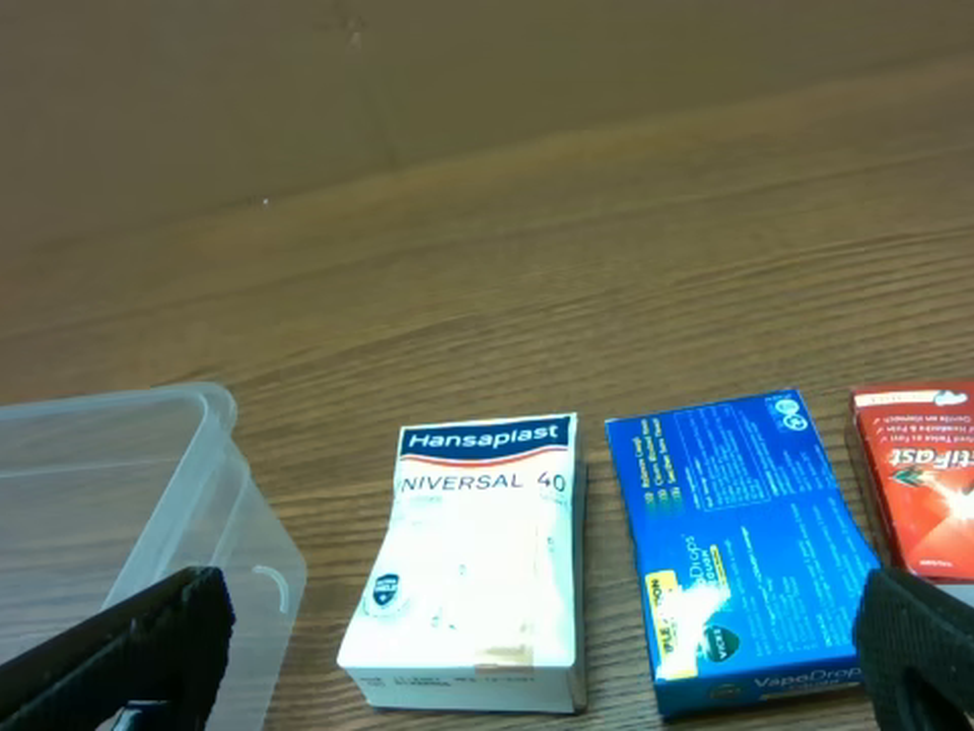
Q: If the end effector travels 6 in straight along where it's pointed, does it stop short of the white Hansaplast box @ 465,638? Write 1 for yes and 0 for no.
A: 0
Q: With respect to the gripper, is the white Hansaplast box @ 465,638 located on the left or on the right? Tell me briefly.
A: Left, as far as I can tell.
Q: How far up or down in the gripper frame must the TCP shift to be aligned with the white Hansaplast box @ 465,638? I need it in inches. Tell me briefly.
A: A correction of 3.8 in down.
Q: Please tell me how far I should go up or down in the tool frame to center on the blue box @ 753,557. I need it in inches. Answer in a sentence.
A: You'd move 3.1 in down.
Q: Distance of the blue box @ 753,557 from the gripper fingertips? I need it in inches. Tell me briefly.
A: Looks like 5.7 in.
